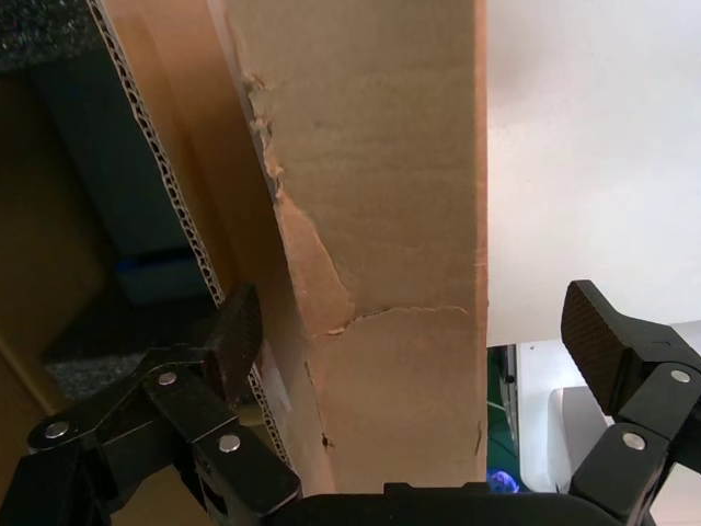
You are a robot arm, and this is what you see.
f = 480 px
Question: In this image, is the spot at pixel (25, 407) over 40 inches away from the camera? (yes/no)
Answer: No

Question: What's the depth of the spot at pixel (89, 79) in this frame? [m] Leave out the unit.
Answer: 0.427

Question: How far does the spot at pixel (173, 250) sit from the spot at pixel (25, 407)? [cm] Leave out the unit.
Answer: 19.0

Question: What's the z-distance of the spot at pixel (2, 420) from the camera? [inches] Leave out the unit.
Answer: 15.8

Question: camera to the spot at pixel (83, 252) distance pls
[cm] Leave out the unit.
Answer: 49.5

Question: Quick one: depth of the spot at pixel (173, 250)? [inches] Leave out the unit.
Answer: 20.2

